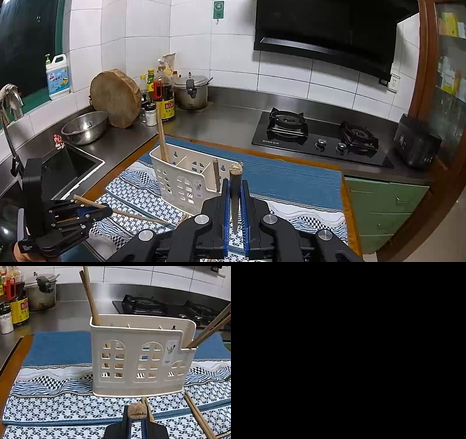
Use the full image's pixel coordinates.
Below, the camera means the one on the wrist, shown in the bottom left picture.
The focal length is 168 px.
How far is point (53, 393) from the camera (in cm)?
30.4
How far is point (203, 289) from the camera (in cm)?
118.2
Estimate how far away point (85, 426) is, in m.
0.260
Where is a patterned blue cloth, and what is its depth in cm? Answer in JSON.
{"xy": [59, 410], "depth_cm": 26.8}
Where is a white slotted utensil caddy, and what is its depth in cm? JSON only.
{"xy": [143, 361], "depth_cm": 28.2}
